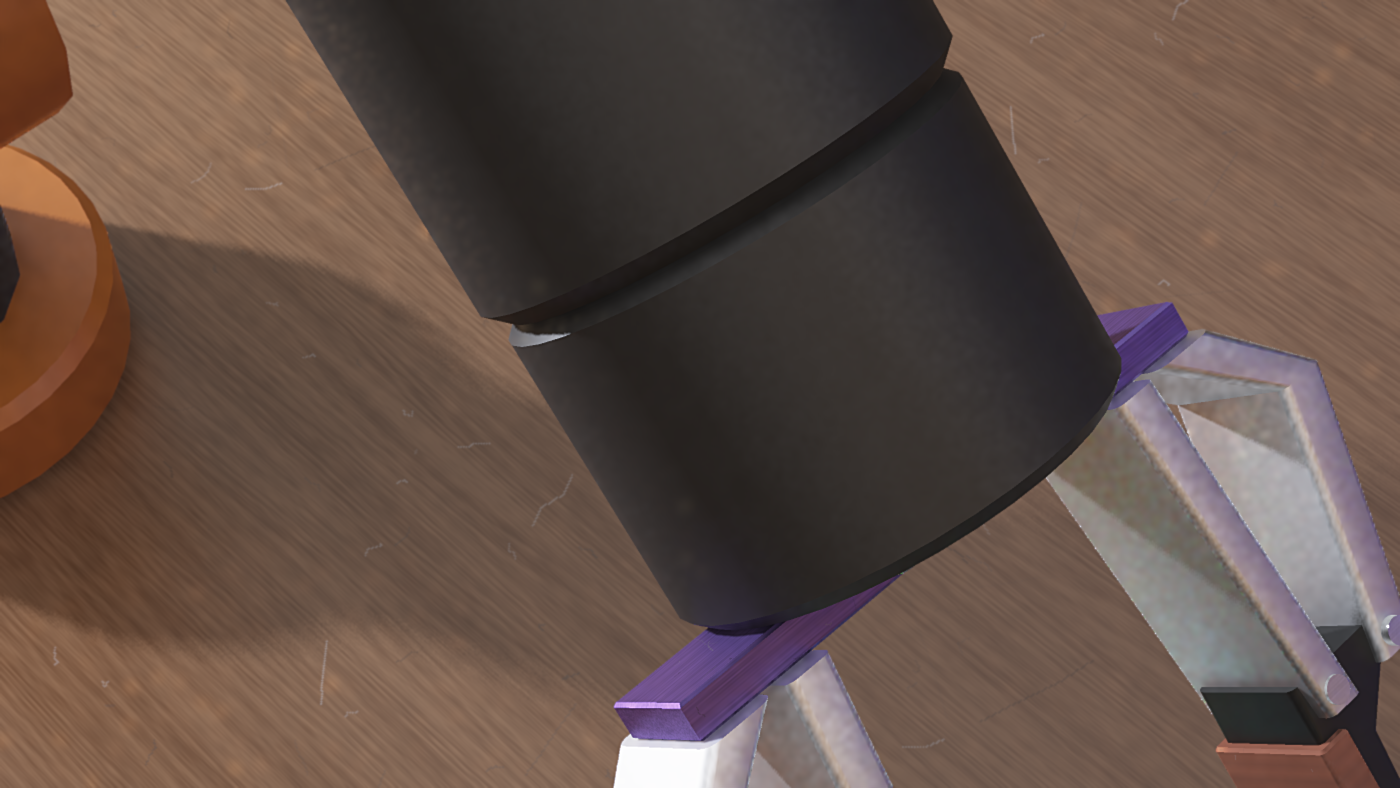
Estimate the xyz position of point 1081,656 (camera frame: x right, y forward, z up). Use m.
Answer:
(0.106, 0.745, -0.073)

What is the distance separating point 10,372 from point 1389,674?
1.302ft

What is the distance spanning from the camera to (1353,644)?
0.40 meters

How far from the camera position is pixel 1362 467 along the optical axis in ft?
2.56

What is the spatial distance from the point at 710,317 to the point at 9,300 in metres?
0.49

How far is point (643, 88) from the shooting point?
325 millimetres

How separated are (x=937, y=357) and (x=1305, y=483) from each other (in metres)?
0.09

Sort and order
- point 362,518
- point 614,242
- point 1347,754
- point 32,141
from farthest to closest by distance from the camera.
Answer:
point 32,141 > point 362,518 > point 1347,754 > point 614,242

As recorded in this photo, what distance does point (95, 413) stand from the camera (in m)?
0.80

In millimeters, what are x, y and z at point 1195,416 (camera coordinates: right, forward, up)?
(76, 412, -3)

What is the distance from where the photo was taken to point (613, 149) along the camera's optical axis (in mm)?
327

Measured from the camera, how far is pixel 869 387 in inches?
13.19

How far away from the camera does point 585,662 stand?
0.75 metres

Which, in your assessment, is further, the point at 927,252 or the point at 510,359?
the point at 510,359

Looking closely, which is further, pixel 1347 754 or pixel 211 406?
pixel 211 406

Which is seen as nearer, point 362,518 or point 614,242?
point 614,242

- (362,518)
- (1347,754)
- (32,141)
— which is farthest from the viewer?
(32,141)

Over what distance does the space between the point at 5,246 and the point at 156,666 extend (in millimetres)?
131

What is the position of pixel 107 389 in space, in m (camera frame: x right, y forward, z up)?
(-0.176, 0.798, 0.001)

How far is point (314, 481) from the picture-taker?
30.99 inches

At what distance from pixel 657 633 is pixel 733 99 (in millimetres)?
439

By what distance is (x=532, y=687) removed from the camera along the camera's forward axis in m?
0.74
